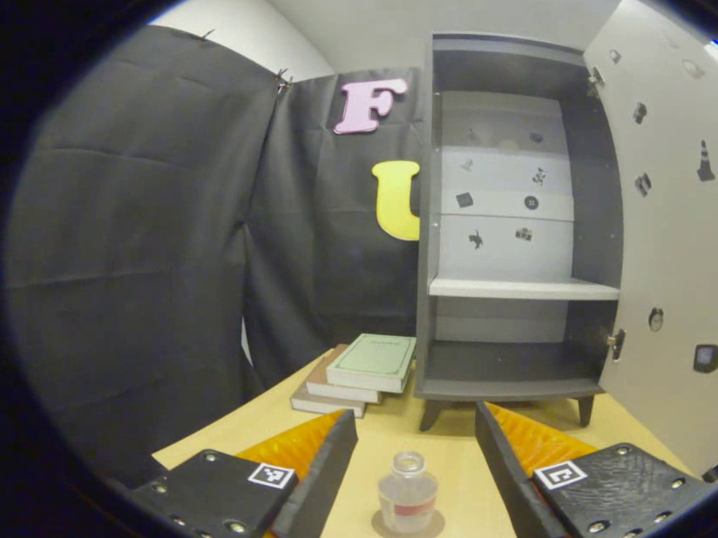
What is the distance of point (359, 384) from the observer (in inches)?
23.07

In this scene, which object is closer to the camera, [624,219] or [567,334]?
[624,219]

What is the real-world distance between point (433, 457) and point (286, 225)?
98.9 centimetres

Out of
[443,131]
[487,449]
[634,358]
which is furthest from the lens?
[443,131]

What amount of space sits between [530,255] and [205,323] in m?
1.11

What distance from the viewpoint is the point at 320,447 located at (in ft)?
0.34

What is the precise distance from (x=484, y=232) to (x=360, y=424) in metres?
0.63

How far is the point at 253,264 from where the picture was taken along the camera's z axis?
1092 millimetres

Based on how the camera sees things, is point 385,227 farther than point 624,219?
Yes

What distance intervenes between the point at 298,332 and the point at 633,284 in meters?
1.07

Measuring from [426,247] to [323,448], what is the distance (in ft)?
1.26

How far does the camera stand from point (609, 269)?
0.39 metres

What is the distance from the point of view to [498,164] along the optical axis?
2.156 feet

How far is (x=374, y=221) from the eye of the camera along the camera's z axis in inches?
38.39

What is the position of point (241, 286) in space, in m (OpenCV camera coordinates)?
(-0.486, 0.080, 1.072)

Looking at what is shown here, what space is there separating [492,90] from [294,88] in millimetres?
1007

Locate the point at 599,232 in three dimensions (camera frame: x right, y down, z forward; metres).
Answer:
(0.519, -0.097, 0.434)

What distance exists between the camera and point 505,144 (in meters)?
0.65

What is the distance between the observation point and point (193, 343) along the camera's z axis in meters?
0.87

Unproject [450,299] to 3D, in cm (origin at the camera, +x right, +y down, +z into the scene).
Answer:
(23.5, 8.9, 68.5)

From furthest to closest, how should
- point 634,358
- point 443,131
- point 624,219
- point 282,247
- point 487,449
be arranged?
1. point 282,247
2. point 443,131
3. point 624,219
4. point 634,358
5. point 487,449

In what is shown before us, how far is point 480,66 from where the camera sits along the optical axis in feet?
1.62

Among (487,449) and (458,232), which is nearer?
(487,449)
